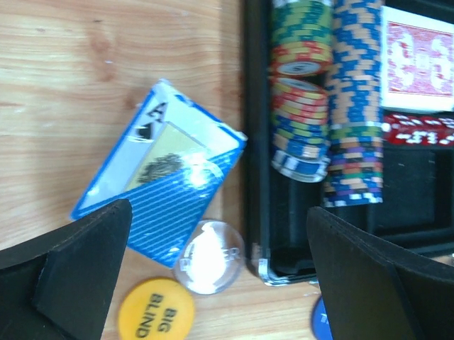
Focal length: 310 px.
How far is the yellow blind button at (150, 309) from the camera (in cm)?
19.8
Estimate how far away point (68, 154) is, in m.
0.176
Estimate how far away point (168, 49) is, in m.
0.196
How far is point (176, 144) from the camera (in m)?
0.177
